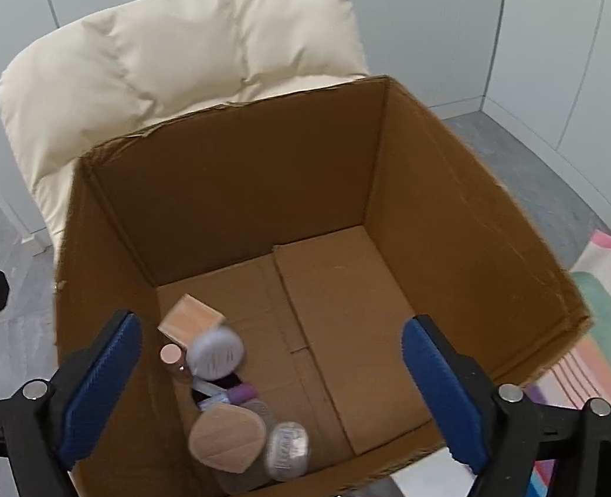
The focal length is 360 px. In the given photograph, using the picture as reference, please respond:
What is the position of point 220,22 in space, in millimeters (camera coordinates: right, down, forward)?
(-108, -301, 403)

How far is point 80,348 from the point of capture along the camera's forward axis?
178 mm

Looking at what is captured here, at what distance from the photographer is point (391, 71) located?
1.101 meters

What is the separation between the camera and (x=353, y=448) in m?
0.312

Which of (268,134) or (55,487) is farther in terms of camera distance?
(268,134)

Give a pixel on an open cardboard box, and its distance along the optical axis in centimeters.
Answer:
(245, 176), 33.9 centimeters

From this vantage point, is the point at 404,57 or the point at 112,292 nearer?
the point at 112,292

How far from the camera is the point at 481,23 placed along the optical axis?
1067mm

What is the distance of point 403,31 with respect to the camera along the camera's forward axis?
38.86 inches

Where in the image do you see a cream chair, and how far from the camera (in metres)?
[175,41], 0.388 metres

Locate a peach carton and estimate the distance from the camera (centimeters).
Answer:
[190, 317], 34.4 centimeters

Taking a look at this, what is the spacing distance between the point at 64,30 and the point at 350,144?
1.269ft

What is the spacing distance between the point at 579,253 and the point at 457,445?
124.4 cm

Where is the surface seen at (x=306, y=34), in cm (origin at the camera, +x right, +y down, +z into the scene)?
(0.8, -28.7, 42.7)

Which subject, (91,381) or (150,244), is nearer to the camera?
(91,381)

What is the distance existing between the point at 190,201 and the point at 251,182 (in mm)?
63

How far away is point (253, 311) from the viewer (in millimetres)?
406

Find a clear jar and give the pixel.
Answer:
(287,443)

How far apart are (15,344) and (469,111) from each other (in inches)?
76.29

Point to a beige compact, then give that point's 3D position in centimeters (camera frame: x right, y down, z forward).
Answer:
(226, 438), at (-6.4, 16.6, 27.8)

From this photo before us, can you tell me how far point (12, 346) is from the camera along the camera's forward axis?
30.79 inches

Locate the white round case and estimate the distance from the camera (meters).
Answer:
(217, 352), 0.327 meters

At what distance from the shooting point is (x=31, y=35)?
54.8cm
